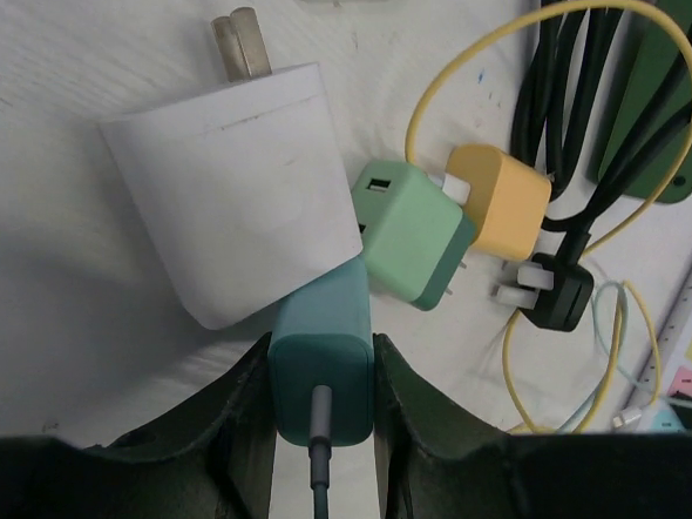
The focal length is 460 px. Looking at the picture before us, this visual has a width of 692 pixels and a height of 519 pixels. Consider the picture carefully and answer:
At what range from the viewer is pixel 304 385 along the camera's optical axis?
0.118 meters

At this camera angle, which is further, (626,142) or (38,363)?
(626,142)

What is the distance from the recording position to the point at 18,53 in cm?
10.6

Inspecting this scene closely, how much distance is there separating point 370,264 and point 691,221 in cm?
38.3

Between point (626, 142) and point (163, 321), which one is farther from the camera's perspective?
point (626, 142)

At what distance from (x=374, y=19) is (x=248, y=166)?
0.082 m

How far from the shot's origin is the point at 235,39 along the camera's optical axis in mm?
121

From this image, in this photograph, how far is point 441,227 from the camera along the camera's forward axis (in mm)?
166

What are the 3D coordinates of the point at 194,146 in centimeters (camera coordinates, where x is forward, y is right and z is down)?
(10.8, -3.6, -2.7)

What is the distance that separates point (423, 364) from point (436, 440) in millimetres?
158

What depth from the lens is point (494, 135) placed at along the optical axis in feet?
0.694

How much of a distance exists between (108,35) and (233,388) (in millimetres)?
93

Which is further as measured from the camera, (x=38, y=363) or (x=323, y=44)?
(x=323, y=44)

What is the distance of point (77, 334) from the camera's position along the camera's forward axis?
12.8 cm

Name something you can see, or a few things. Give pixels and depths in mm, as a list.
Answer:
- light green plug (411, 229): 158 mm
- black plug (556, 292): 224 mm
- yellow plug (499, 200): 182 mm
- teal plug (320, 343): 115 mm
- white adapter (235, 202): 116 mm

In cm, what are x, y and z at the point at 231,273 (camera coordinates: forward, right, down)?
(12.1, -3.0, 0.4)

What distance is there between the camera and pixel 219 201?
115mm

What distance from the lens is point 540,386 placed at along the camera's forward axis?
0.298 metres
